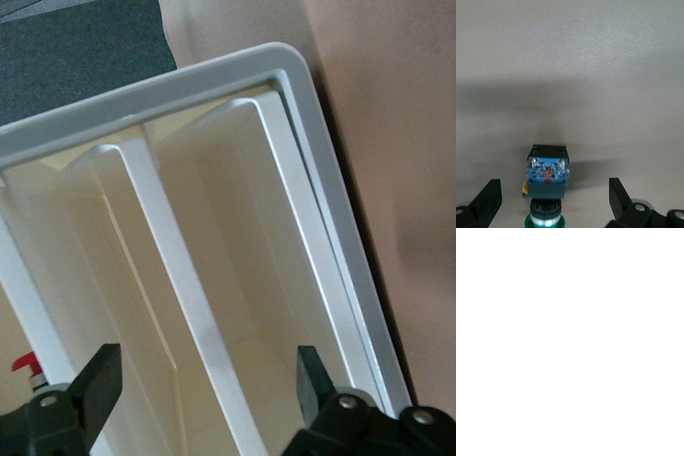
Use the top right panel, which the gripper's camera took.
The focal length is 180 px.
> How far is the button seen at (546, 177) from where the fingertips are, in centimeters?
1.2
